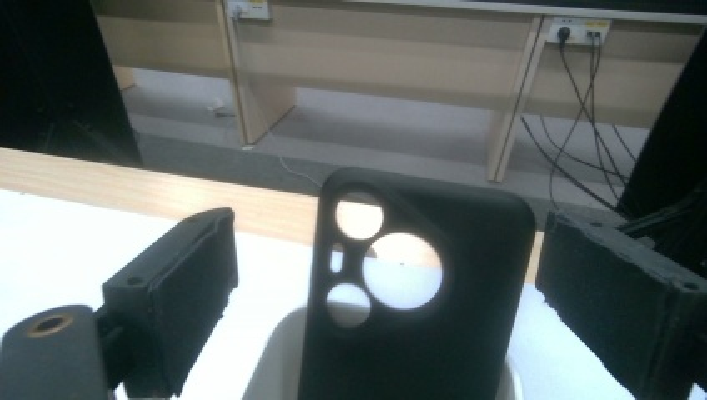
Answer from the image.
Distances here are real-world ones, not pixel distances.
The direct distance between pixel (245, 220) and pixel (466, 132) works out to one hundred eighty-two centimetres.
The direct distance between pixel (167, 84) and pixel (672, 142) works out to two hundred seventy centimetres.
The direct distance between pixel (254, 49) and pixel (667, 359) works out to one hundred sixty-six centimetres.
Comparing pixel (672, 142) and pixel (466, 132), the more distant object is pixel (466, 132).
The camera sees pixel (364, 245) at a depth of thirteen centimetres.
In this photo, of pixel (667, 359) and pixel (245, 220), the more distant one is pixel (245, 220).
